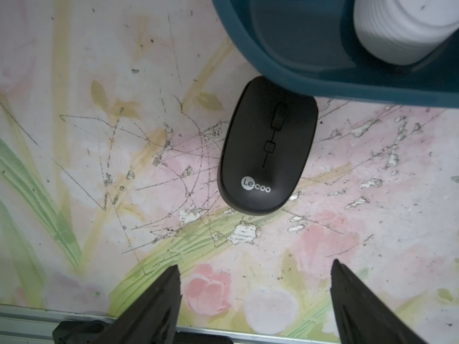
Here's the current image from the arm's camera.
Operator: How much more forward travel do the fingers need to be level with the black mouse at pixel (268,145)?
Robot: 5.3 cm
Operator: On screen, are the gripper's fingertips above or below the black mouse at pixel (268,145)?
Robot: below
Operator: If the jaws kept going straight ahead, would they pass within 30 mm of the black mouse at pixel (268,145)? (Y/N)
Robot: N
